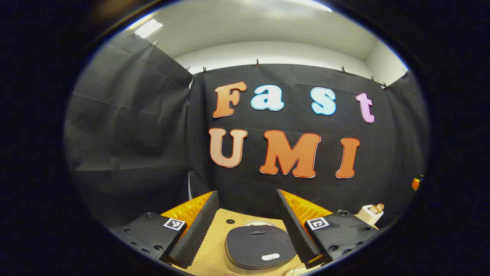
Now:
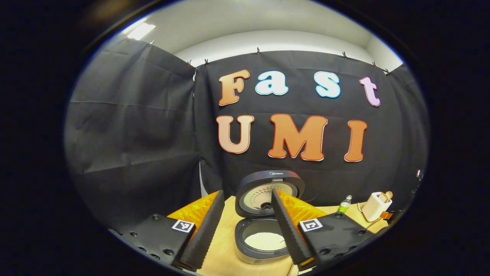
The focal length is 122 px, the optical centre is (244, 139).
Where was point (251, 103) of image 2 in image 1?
[245, 117]
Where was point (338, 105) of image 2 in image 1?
[333, 123]
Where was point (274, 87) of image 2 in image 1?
[270, 103]
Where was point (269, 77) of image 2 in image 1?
[266, 91]
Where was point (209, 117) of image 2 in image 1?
[201, 128]
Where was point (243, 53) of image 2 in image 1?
[242, 64]
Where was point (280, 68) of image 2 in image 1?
[277, 82]
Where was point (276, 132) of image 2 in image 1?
[269, 149]
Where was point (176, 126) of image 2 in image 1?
[168, 134]
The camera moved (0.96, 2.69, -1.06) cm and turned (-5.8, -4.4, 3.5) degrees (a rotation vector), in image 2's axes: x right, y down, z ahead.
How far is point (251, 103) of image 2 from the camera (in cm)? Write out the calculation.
Match in image 1: (245, 117)
Lens distortion: too large to triangulate
Estimated depth ≈ 81.2 cm
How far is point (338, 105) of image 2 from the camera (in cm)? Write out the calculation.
Match in image 1: (333, 123)
Lens distortion: too large to triangulate
Estimated depth ≈ 58.9 cm
